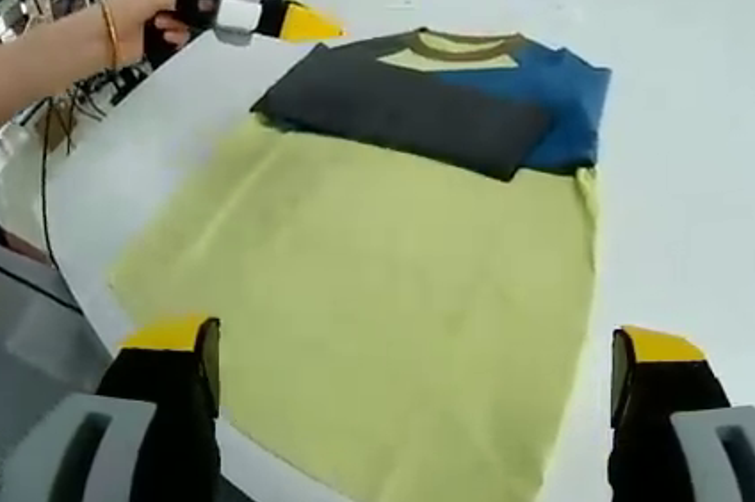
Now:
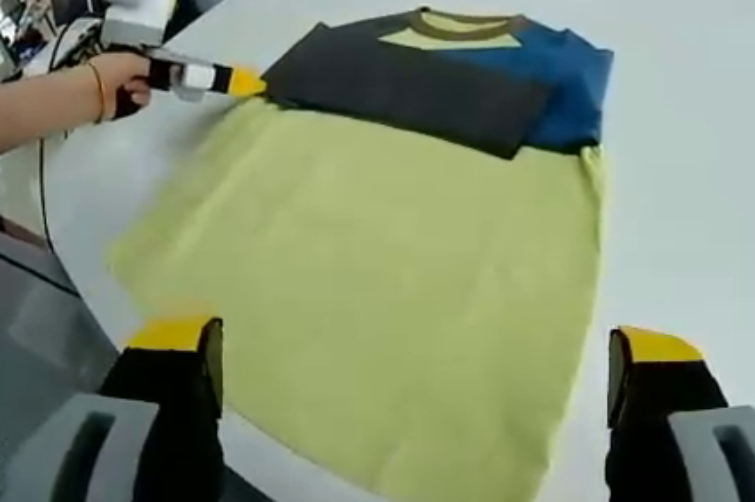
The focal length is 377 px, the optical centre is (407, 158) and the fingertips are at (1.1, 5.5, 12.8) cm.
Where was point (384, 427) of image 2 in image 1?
[383, 442]
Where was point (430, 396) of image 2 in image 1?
[427, 414]
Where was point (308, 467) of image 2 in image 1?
[310, 484]
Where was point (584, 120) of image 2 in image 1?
[581, 140]
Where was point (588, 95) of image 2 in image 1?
[585, 115]
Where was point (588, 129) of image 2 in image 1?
[584, 149]
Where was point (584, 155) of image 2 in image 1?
[580, 176]
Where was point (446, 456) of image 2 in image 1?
[442, 473]
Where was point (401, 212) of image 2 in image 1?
[400, 234]
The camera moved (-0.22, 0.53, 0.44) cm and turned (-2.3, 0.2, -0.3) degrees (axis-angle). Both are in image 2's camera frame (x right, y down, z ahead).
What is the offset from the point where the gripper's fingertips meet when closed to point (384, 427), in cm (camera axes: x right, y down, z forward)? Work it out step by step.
In image 1: (383, 442)
Lens distortion: too large to triangulate
Depth ≈ 15.3 cm
Right of the camera ≈ -1.1 cm
Down from the camera ≈ 13.4 cm
From the fingertips = (right, down, depth) − fingertips = (-1.1, 13.4, 15.3) − (1.1, 5.5, 12.8) = (-2.2, 7.9, 2.5) cm
Would closing now pinch that exact spot? no
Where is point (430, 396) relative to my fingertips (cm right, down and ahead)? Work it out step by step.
In image 1: (427, 414)
Lens distortion: too large to triangulate
Depth ≈ 16.2 cm
Right of the camera ≈ 1.1 cm
Down from the camera ≈ 11.9 cm
From the fingertips = (right, down, depth) − fingertips = (1.1, 11.9, 16.2) − (1.1, 5.5, 12.8) = (0.0, 6.4, 3.4) cm
Would closing now pinch that exact spot? no
